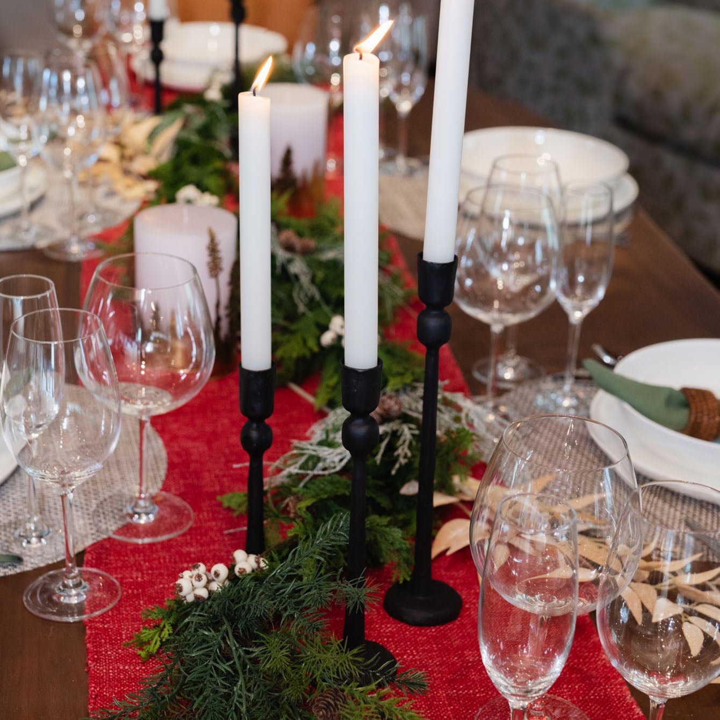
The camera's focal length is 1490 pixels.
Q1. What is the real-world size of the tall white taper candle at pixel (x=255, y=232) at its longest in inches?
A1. About 7.3 inches

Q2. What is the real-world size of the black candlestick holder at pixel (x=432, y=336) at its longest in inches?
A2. About 10.1 inches

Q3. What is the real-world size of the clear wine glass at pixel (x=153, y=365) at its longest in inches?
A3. About 8.7 inches

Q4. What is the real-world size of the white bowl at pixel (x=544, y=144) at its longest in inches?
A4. About 8.3 inches

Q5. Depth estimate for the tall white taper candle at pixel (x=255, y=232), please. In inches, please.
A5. About 39.3 inches

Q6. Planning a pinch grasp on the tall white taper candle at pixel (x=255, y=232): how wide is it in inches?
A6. About 0.7 inches

